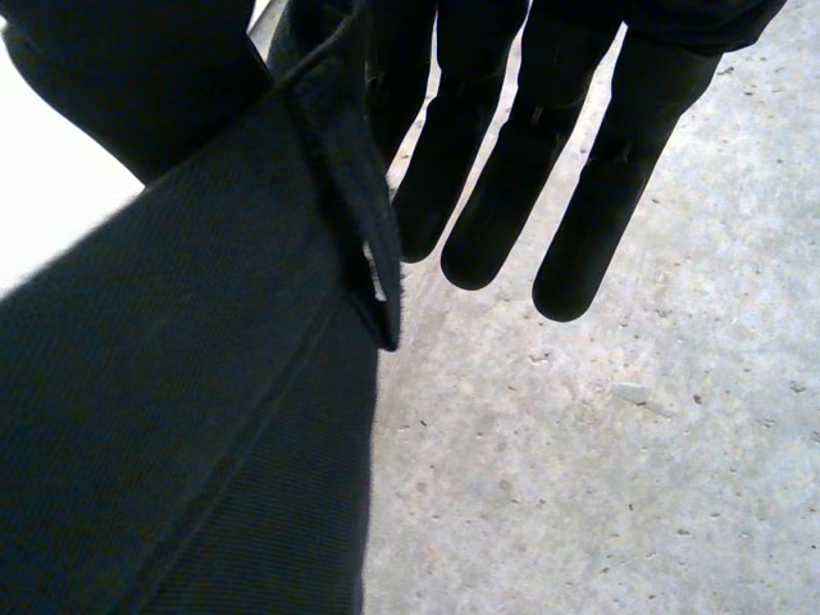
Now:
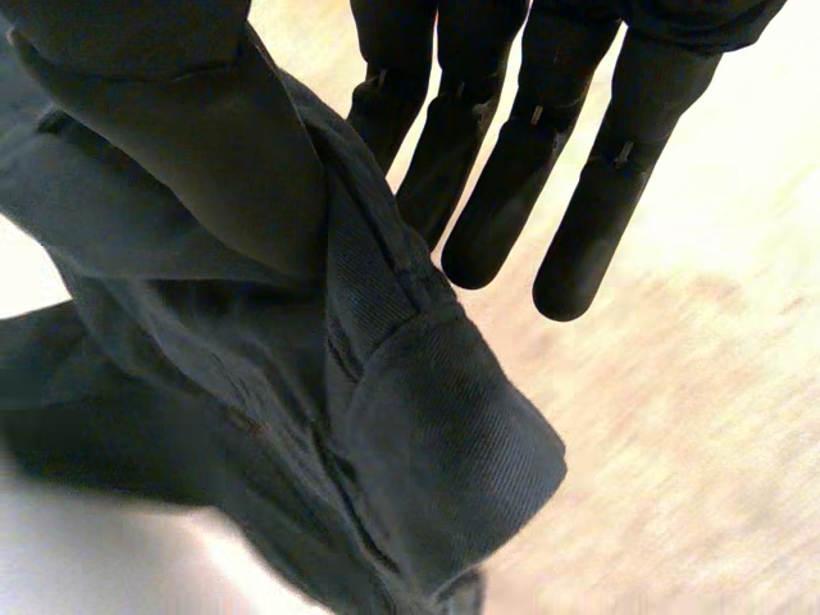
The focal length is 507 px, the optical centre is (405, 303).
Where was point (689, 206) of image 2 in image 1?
[585, 337]
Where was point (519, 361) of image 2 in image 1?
[484, 520]
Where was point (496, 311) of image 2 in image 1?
[450, 477]
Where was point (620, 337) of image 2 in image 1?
[566, 471]
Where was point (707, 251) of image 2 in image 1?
[612, 373]
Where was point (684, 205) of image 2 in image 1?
[580, 337]
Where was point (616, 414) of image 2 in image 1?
[586, 547]
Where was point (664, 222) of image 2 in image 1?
[568, 356]
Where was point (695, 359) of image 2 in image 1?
[635, 474]
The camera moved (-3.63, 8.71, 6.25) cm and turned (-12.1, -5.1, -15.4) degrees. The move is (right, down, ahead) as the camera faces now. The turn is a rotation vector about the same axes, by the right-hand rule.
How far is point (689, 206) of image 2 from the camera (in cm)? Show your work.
Same point in image 1: (585, 337)
Lens distortion: small
Corrected for the turn = (585, 337) rotated by (12.1, 5.1, 15.4) degrees = (635, 285)
Disparity in y = 285 - 206 = 79 px
Pixels from centre = 285 - 303 = -18 px
Depth = (focal length * move down - pixels from centre * move ahead) / disparity = (507 * 8.71 - (-18) * 6.25) / 79 = (4415.97 - (-112.5)) / 79 = 4528.47 / 79 = 57.3 cm
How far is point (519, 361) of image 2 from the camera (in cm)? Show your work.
Same point in image 1: (484, 520)
Lens distortion: small
Corrected for the turn = (484, 520) rotated by (12.1, 5.1, 15.4) degrees = (480, 423)
Disparity in y = 423 - 361 = 62 px
Pixels from centre = 423 - 303 = 120 px
Depth = (focal length * move down - pixels from centre * move ahead) / disparity = (507 * 8.71 - 120 * 6.25) / 62 = (4415.97 - 750) / 62 = 3665.97 / 62 = 59.1 cm
